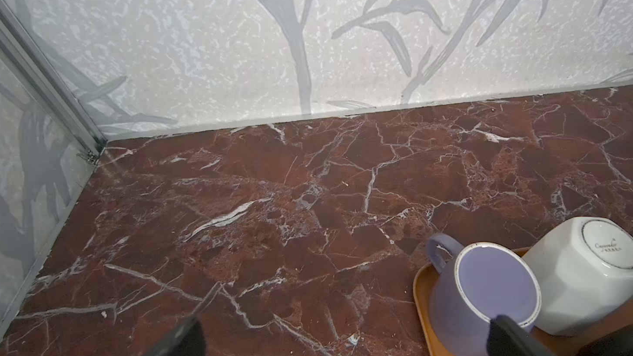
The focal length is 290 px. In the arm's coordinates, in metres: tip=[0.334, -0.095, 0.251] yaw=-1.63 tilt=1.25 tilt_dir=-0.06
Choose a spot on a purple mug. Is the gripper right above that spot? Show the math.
Purple mug: pixel (486, 300)
Where the gripper would land: below the image
Gap right in the image ≈ 0.124 m
Gap up in the image ≈ 0.071 m
Image right, in the arm's axes = (cos(yaw), sin(yaw)) = (cos(-1.63), sin(-1.63)) = (-0.059, -0.998)
Image up, in the arm's axes = (-sin(yaw), cos(yaw)) = (0.998, -0.059)
Move = gap right × image right + gap up × image up = 0.124 × (-0.059, -0.998) + 0.071 × (0.998, -0.059) = (0.064, -0.128) m
Goal = tip + move = (0.334, -0.095) + (0.064, -0.128) = (0.398, -0.223) m
Distance to move = √(0.064² + (-0.128)²) = 0.143 m
Lined up (within 0.02 m)? 0.143 ≥ 0.02, so no
